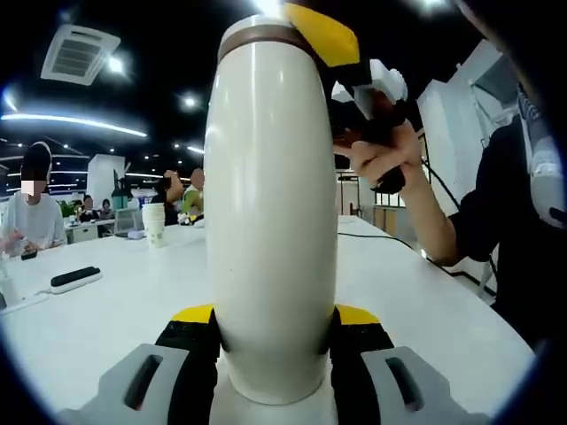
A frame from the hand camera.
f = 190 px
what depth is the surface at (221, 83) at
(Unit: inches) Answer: approximately 3 in
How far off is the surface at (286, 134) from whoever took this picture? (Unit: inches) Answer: approximately 3 in
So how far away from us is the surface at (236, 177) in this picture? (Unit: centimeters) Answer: approximately 7 cm
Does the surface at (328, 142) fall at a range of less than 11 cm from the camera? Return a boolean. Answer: true
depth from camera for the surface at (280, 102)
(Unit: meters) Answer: approximately 0.07 m
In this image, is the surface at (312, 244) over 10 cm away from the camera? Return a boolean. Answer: false
